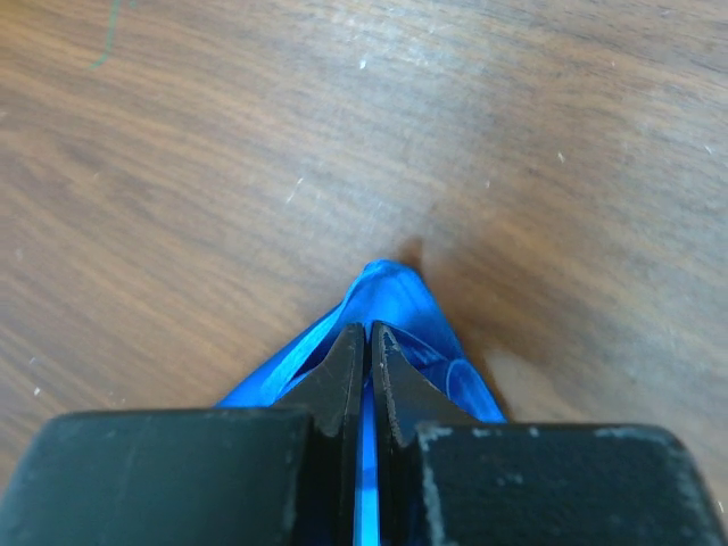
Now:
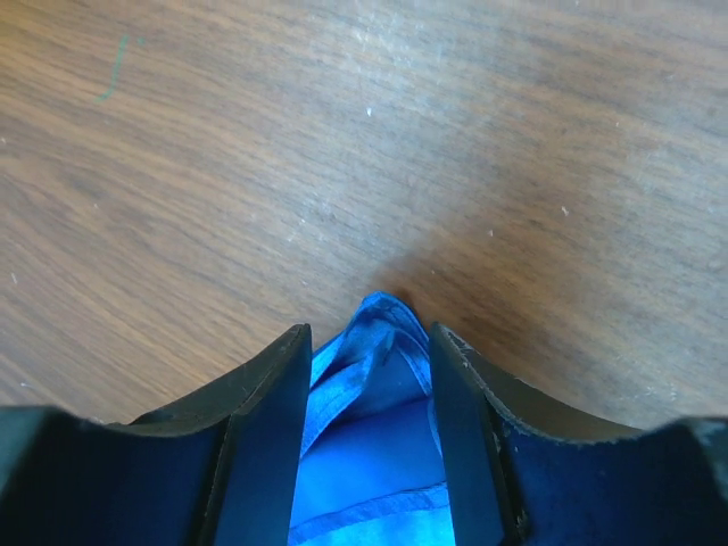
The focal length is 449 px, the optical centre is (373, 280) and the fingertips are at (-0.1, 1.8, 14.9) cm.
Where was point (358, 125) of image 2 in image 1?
[353, 80]
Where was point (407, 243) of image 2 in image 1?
[405, 199]
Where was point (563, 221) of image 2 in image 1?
[559, 168]
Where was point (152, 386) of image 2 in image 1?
[158, 355]
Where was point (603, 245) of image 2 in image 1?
[600, 190]
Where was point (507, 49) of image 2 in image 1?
out of view
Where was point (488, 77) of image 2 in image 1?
[482, 23]
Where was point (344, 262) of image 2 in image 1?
[342, 220]
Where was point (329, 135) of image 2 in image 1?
[323, 92]
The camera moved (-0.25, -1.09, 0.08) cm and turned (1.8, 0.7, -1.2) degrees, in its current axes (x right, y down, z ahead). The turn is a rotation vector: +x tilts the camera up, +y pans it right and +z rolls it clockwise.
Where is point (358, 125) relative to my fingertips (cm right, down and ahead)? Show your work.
In image 1: (353, 80)
Lens distortion: small
Corrected for the turn = (353, 80) rotated by (-1.8, -0.7, 1.2) degrees = (352, 96)
Parallax in y = 96 − 125 = -29 px
Pixels from centre = 96 − 280 = -184 px
Depth = (focal length × move down − pixels from centre × move ahead) / parallax = (449 × (-1.09) − (-184) × 0.08) / (-29) = (-489.41 − (-14.72)) / (-29) = -474.69 / (-29) = 16.4 cm
Right of the camera = (x − centre x) × depth / focal length = (358 − 373) × 16.4 / 449 = -0.5 cm
Down from the camera = (y − centre y) × depth / focal length = (125 − 280) × 16.4 / 449 = -5.7 cm
From the fingertips = (right, down, depth) − fingertips = (-0.5, -5.7, 16.4) − (-0.1, 1.8, 14.9) = (-0.4, -7.5, 1.5) cm
Is that point where the fingertips would close? no
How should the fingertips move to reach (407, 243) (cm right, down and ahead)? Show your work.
In image 1: (405, 199)
Lens distortion: small
Corrected for the turn = (405, 199) rotated by (-1.8, -0.7, 1.2) degrees = (401, 214)
Parallax in y = 214 − 243 = -29 px
Pixels from centre = 214 − 280 = -66 px
Depth = (focal length × move down − pixels from centre × move ahead) / parallax = (449 × (-1.09) − (-66) × 0.08) / (-29) = (-489.41 − (-5.28)) / (-29) = -484.13 / (-29) = 16.7 cm
Right of the camera = (x − centre x) × depth / focal length = (407 − 373) × 16.7 / 449 = 1.3 cm
Down from the camera = (y − centre y) × depth / focal length = (243 − 280) × 16.7 / 449 = -1.4 cm
From the fingertips = (right, down, depth) − fingertips = (1.3, -1.4, 16.7) − (-0.1, 1.8, 14.9) = (1.4, -3.2, 1.8) cm
Is that point where the fingertips would close? no
